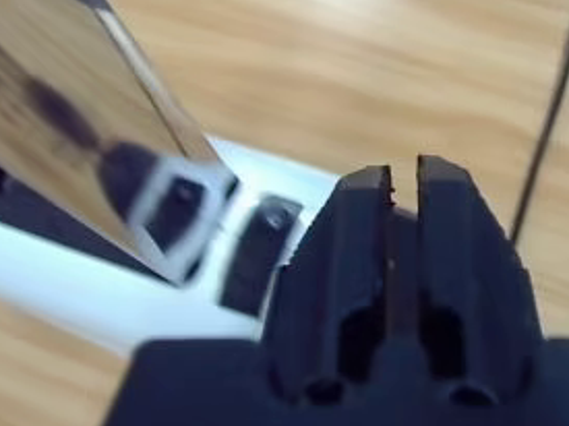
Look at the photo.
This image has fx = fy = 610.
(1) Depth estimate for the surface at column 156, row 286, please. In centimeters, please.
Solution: 25.3 cm
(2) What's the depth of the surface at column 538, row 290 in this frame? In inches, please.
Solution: 16.9 in
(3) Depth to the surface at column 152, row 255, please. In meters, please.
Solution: 0.229 m
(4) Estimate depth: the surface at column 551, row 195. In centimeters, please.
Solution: 45.2 cm
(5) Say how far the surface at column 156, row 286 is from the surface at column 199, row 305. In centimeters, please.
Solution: 1.9 cm
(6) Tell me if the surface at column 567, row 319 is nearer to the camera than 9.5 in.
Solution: no
